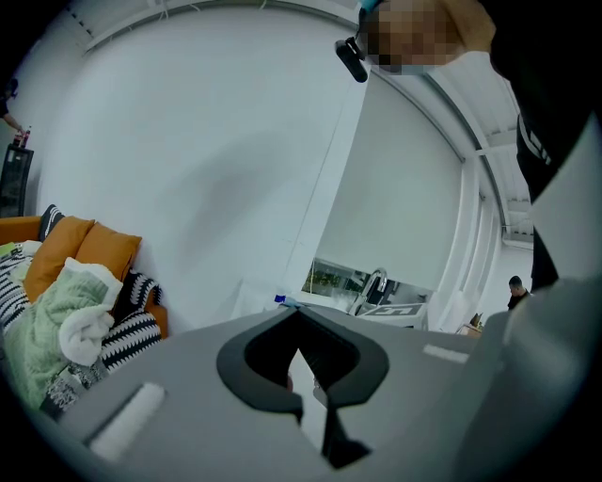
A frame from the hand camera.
From where the picture was taken, the spot at pixel x=331, y=198 is about 553 mm away.
The camera sees the spot at pixel x=406, y=145 at a depth of 790 mm.
Along the camera's viewing axis, the spot at pixel x=303, y=111 is 486 mm out.
In this image, the depth of the spot at pixel x=229, y=139 is roughly 449 mm.
